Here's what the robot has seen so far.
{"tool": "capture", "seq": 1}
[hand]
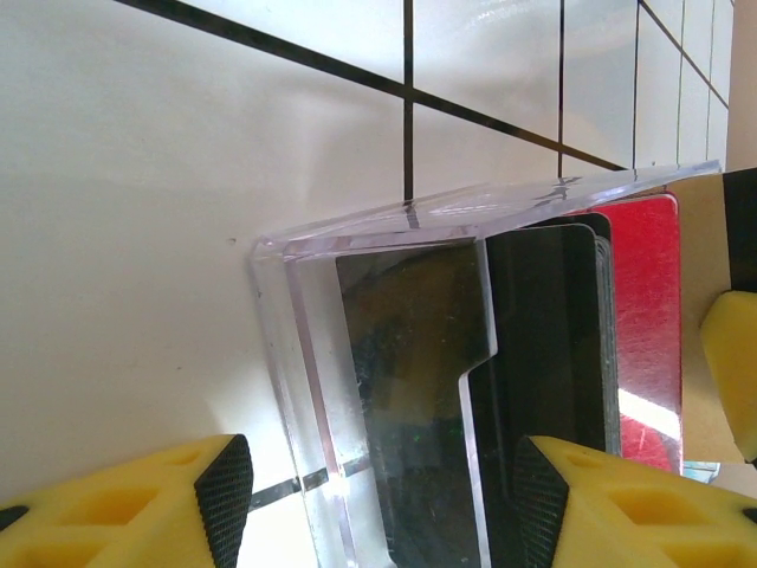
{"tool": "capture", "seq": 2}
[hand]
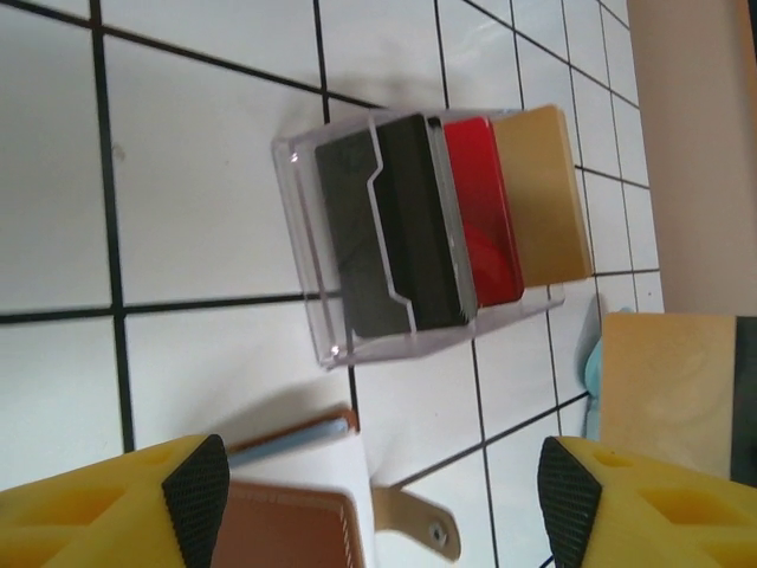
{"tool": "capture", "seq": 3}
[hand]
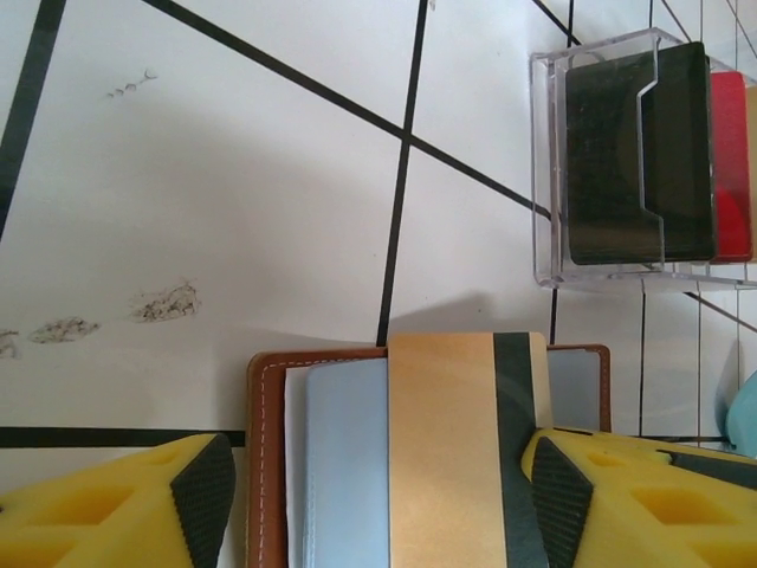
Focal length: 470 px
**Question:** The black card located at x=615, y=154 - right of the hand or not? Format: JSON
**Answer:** {"result": true}

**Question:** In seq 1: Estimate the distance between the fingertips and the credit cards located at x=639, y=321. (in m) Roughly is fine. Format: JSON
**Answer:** {"result_m": 0.08}

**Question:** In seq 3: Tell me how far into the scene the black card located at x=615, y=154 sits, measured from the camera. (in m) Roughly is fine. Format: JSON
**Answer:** {"result_m": 0.20}

